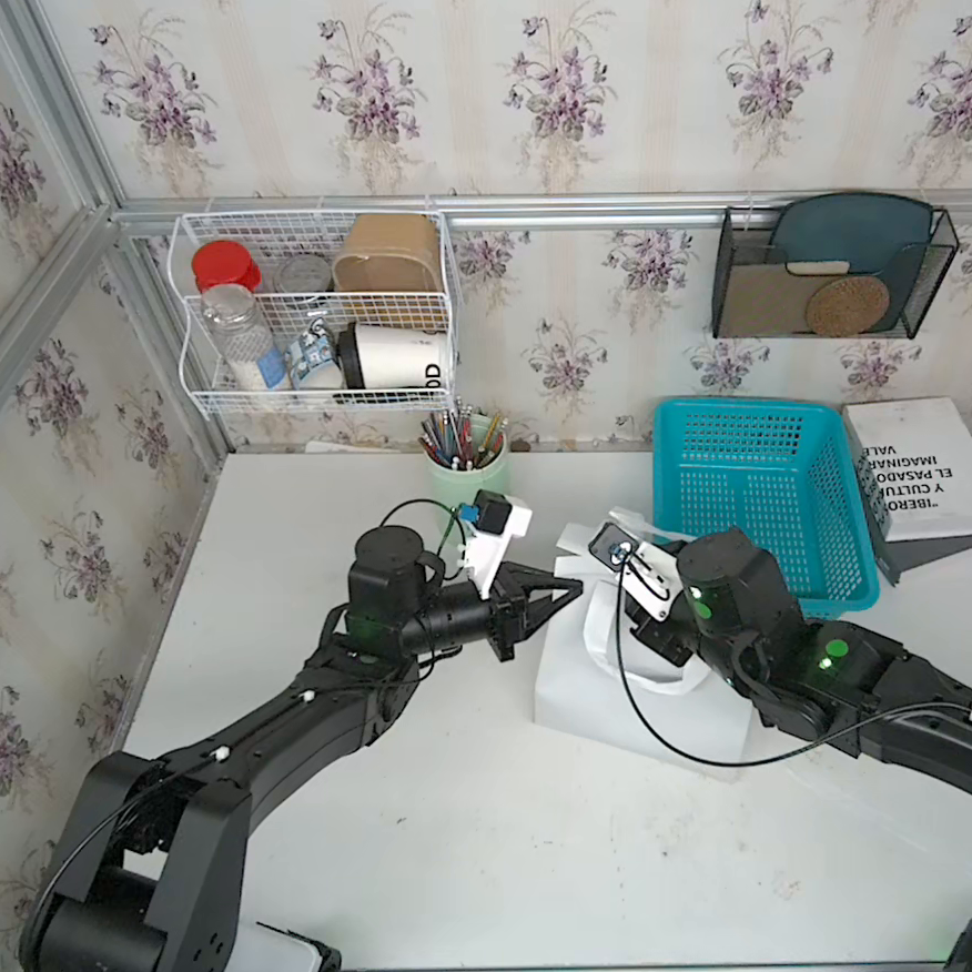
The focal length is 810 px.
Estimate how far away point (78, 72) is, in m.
0.860
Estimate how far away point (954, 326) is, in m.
1.121
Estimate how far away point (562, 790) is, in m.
0.902
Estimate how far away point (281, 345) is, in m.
0.956
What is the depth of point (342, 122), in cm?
91.6
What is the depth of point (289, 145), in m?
0.941
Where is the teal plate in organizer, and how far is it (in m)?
(858, 234), 0.943 m
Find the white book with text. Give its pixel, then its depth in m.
(930, 475), 1.082 m
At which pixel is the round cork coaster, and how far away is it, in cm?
(837, 306), 99.3 cm
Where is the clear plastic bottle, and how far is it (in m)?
(240, 341), 0.935 m
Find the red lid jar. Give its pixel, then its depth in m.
(218, 262), 0.935 m
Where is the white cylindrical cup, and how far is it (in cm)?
(368, 357), 95.9 cm
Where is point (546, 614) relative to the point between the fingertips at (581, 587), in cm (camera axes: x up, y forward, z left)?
-2.4, -1.7, 3.4
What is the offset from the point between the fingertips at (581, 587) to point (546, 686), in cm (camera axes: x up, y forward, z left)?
-11.0, 6.4, 3.8
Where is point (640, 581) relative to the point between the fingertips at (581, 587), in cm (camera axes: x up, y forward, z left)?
1.8, -16.5, -4.6
